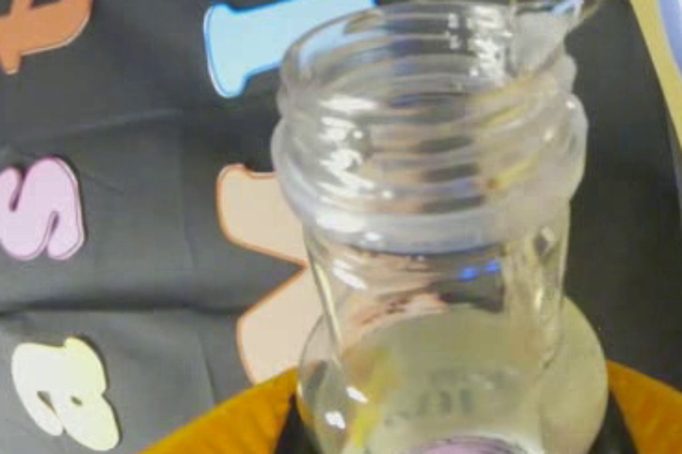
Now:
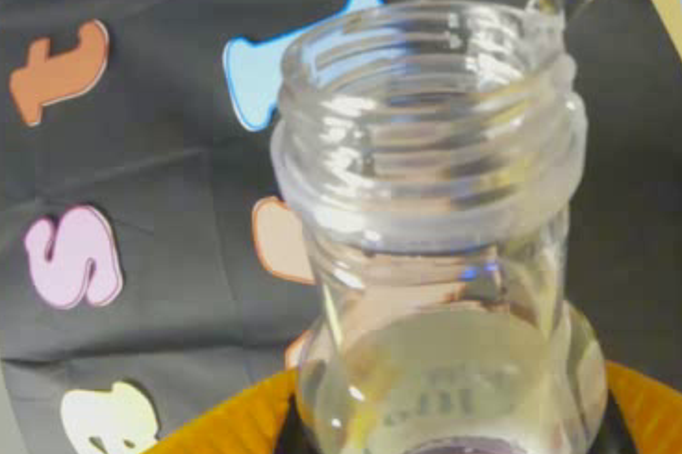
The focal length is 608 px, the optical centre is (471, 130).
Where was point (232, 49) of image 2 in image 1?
[214, 14]
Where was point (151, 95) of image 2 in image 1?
[129, 53]
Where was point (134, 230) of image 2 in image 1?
[100, 186]
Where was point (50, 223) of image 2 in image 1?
[18, 173]
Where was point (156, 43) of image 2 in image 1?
[140, 1]
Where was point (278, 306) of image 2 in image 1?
[236, 274]
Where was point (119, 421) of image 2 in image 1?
[68, 377]
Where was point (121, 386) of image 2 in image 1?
[73, 342]
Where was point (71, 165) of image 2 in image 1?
[43, 117]
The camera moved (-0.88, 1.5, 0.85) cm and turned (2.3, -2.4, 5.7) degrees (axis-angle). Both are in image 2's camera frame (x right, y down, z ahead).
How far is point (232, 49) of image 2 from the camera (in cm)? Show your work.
Same point in image 1: (214, 14)
Lens distortion: too large to triangulate
Estimated depth ≈ 88.3 cm
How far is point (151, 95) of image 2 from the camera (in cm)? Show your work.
Same point in image 1: (129, 53)
Lens distortion: too large to triangulate
Estimated depth ≈ 88.7 cm
